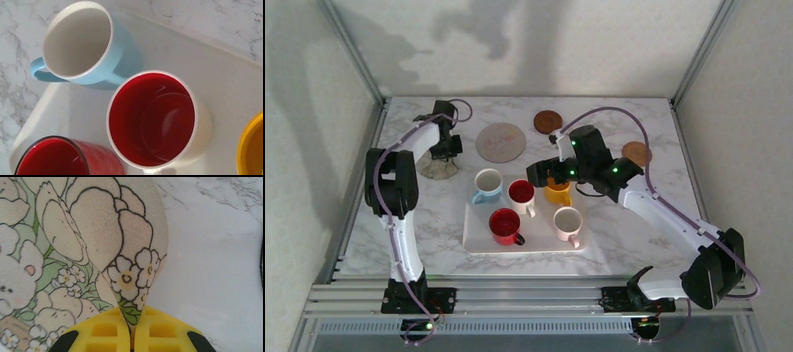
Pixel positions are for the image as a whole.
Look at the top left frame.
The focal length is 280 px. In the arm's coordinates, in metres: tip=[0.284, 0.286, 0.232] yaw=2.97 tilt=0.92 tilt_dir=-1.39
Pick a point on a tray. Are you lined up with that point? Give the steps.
Tray: at (238, 77)
Going straight down, the gripper lands at: (216, 173)
Gap right in the picture ≈ 0.034 m
Gap up in the picture ≈ 0.095 m
Picture right, in the arm's axes = (cos(yaw), sin(yaw)) = (cos(2.97), sin(2.97)) = (-0.985, 0.171)
Picture up, in the arm's axes = (-sin(yaw), cos(yaw)) = (-0.171, -0.985)
Move = gap right × picture right + gap up × picture up = 0.034 × (-0.985, 0.171) + 0.095 × (-0.171, -0.985) = (-0.050, -0.088) m
Goal = tip + move = (0.284, 0.286) + (-0.050, -0.088) = (0.234, 0.198) m
Distance to move = √((-0.050)² + (-0.088)²) = 0.101 m
Lined up (within 0.02 m)? 0.101 ≥ 0.02, so no
